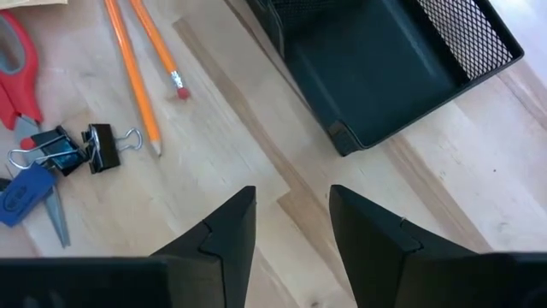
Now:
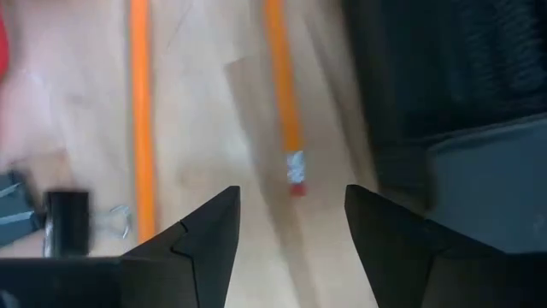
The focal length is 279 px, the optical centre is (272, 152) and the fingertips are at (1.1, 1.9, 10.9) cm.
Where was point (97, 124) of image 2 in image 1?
[105, 84]
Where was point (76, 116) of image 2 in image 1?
[90, 84]
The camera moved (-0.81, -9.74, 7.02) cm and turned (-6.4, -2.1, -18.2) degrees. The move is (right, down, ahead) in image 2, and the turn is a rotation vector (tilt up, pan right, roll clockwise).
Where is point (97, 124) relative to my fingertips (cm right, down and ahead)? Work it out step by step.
Same point in image 1: (105, 84)
Lens distortion: small
With the camera's turn undone = (105, 84) rotated by (6.4, 2.1, 18.2) degrees = (146, 3)
Parallax in y = 3 - 124 = -121 px
Pixels from centre = 3 - 152 = -149 px
Depth = (focal length * move down - pixels from centre * move ahead) / parallax = (279 * (-9.74) - (-149) * 7.02) / (-121) = (-2717.46 - (-1045.98)) / (-121) = -1671.48 / (-121) = 13.8 cm
Right of the camera = (x - centre x) * depth / focal length = (97 - 272) * 13.8 / 279 = -8.7 cm
Down from the camera = (y - centre y) * depth / focal length = (124 - 152) * 13.8 / 279 = -1.4 cm
From the fingertips = (right, down, depth) - fingertips = (-8.7, -1.4, 13.8) - (1.1, 1.9, 10.9) = (-9.8, -3.3, 2.9) cm
Between the fingers? no
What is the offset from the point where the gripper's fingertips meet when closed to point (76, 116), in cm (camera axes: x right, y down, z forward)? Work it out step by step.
Same point in image 1: (90, 84)
Lens distortion: small
With the camera's turn undone = (90, 84) rotated by (6.4, 2.1, 18.2) degrees = (132, -2)
Parallax in y = -2 - 116 = -118 px
Pixels from centre = -2 - 152 = -154 px
Depth = (focal length * move down - pixels from centre * move ahead) / parallax = (279 * (-9.74) - (-154) * 7.02) / (-118) = (-2717.46 - (-1081.08)) / (-118) = -1636.38 / (-118) = 13.9 cm
Right of the camera = (x - centre x) * depth / focal length = (76 - 272) * 13.9 / 279 = -9.8 cm
Down from the camera = (y - centre y) * depth / focal length = (116 - 152) * 13.9 / 279 = -1.8 cm
From the fingertips = (right, down, depth) - fingertips = (-9.8, -1.8, 13.9) - (1.1, 1.9, 10.9) = (-10.9, -3.7, 3.0) cm
Between the fingers? no
